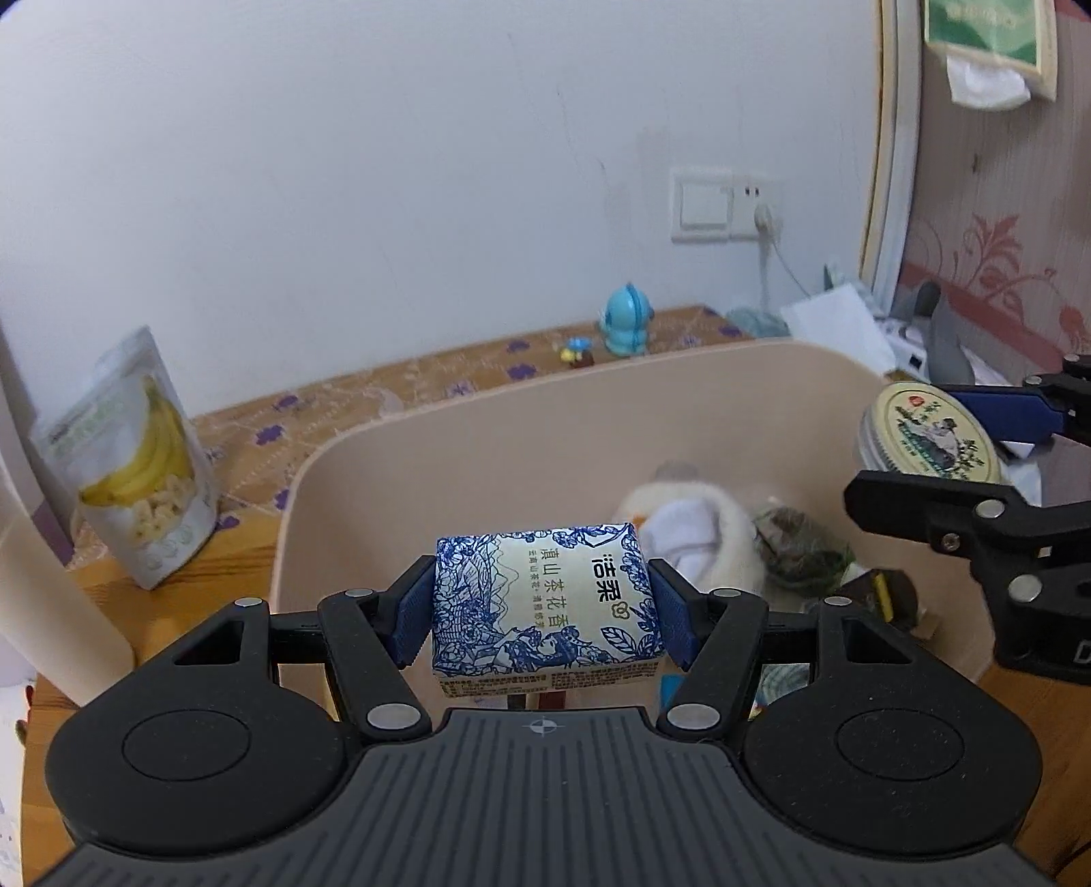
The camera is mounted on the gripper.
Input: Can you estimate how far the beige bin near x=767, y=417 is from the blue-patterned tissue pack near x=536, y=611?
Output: Roughly 21 cm in a straight line.
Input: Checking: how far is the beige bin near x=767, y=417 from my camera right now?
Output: It's about 28 cm away.
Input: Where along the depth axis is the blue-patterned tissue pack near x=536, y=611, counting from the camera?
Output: Roughly 12 cm from the viewpoint.
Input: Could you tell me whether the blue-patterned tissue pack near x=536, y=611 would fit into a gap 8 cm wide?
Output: Yes.
